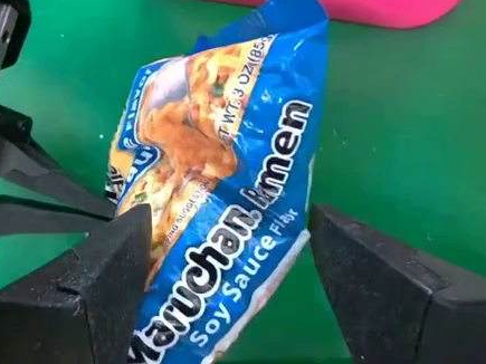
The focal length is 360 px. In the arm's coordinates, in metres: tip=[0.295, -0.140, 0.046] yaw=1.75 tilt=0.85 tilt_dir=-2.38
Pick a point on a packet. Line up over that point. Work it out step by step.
Packet: pixel (212, 150)
Where the gripper would land: (239, 225)
Offset right in the image ~ -0.005 m
Offset up in the image ~ 0.022 m
Image right, in the arm's axes = (cos(yaw), sin(yaw)) = (cos(1.75), sin(1.75)) = (-0.178, 0.984)
Image up, in the arm's axes = (-sin(yaw), cos(yaw)) = (-0.984, -0.178)
Move = offset right * image right + offset up * image up = -0.005 * (-0.178, 0.984) + 0.022 * (-0.984, -0.178) = (-0.021, -0.009) m
Target = tip + move = (0.295, -0.140) + (-0.021, -0.009) = (0.274, -0.149) m
Length of the move = sqrt((-0.021)**2 + (-0.009)**2) = 0.023 m
Already lined up (within 0.02 m)? 0.023 >= 0.02, so no
